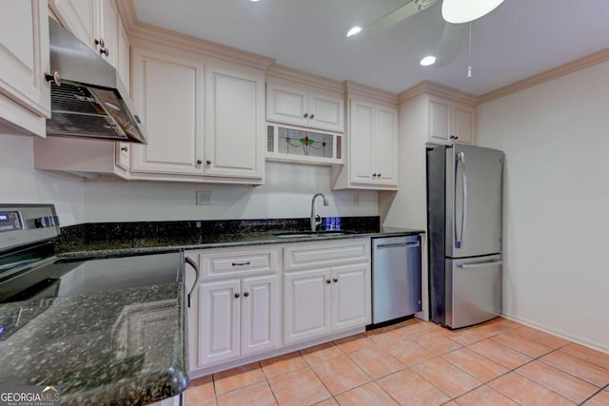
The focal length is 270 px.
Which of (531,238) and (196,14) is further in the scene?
(531,238)

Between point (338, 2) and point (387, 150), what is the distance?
5.21ft

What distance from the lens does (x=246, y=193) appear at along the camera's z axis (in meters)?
2.43

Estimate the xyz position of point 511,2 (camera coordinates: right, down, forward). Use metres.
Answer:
(1.19, -1.15, 1.54)

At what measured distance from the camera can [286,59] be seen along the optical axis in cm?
219

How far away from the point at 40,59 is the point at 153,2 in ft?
3.90

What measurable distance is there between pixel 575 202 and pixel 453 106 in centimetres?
134

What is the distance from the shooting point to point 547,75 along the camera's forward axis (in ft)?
7.71

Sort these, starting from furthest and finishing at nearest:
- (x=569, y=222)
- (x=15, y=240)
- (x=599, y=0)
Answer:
(x=569, y=222) → (x=599, y=0) → (x=15, y=240)

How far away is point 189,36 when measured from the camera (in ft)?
6.19

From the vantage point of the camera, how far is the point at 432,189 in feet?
8.43

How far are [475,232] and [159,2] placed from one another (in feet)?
9.72

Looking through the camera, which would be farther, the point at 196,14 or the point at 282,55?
the point at 282,55

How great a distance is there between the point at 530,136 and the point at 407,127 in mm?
1081

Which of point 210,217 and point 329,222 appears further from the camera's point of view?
point 329,222

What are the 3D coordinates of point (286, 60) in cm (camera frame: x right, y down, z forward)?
(-14, -117, 220)

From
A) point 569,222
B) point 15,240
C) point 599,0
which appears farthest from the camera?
point 569,222

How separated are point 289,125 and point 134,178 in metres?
1.27

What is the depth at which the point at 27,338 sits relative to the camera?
49 cm

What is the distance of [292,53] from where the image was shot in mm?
2105

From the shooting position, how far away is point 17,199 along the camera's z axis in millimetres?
1154

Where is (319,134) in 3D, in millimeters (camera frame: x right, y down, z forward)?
(142, -659, 2578)

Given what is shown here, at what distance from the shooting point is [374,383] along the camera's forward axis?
66.6 inches
